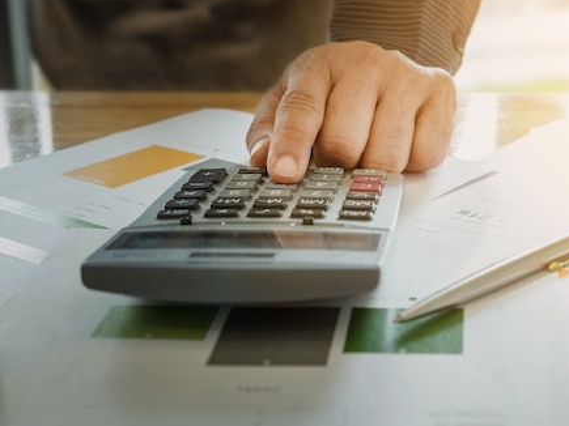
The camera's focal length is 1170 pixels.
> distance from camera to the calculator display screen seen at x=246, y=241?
About 50.8cm.
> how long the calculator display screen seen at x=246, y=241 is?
About 11.9cm.
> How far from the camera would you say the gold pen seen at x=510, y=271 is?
About 51.8cm.
